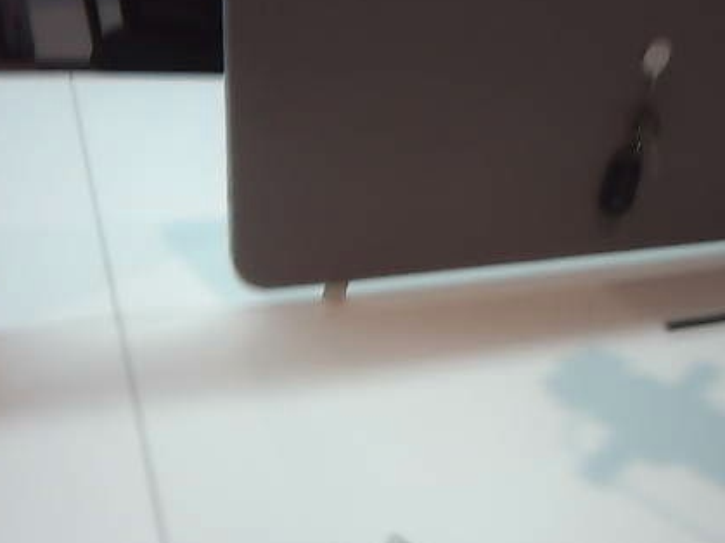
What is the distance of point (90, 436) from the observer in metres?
0.59

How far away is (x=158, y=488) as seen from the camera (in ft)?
1.82

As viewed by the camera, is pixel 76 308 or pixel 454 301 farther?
pixel 454 301

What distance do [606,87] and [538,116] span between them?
0.07 m

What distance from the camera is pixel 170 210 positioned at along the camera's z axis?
3.020 feet

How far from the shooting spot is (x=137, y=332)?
0.71m

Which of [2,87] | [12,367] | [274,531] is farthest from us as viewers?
[2,87]

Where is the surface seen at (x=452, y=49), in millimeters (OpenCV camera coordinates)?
(77, -189, 675)

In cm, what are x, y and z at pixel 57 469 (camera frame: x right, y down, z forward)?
(-21.0, 13.8, 56.5)

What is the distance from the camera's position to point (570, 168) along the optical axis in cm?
78.3

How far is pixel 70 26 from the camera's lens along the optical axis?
3.38m

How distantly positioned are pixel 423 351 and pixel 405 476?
163 mm

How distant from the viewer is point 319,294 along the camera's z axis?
78.9 cm

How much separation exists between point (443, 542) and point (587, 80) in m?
0.45

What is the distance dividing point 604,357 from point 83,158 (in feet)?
2.22

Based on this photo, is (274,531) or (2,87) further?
(2,87)

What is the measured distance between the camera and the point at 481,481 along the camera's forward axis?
1.898 feet

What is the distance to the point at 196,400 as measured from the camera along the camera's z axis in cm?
63.8

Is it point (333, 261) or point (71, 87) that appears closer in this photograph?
point (333, 261)

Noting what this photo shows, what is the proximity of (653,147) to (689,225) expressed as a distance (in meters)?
0.13

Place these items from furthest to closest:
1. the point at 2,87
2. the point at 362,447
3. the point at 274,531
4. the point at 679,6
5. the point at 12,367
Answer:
the point at 2,87 > the point at 679,6 > the point at 12,367 > the point at 362,447 > the point at 274,531

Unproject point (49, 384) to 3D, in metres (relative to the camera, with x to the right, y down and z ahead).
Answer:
(-0.245, 0.090, 0.644)

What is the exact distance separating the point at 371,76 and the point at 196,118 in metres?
0.57
